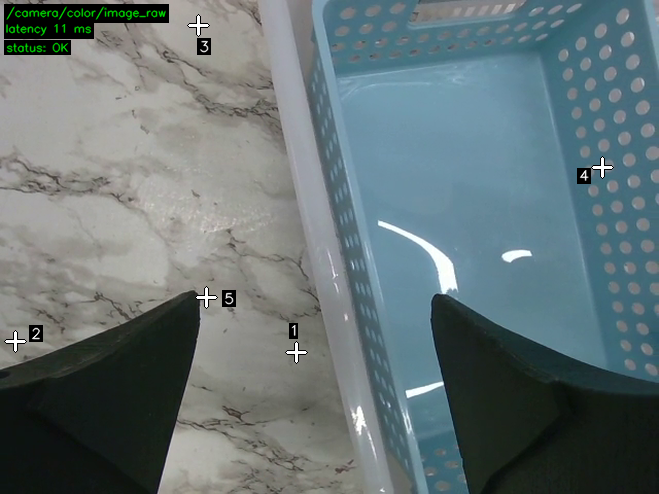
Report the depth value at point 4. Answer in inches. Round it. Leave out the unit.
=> 12
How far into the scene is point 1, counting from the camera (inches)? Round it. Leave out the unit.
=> 11
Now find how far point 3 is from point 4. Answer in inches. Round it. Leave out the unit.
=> 12
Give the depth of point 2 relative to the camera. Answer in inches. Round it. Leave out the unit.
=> 10
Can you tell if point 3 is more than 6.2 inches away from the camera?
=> Yes.
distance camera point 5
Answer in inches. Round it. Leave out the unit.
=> 11
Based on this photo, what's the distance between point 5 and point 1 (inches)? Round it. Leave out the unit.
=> 3
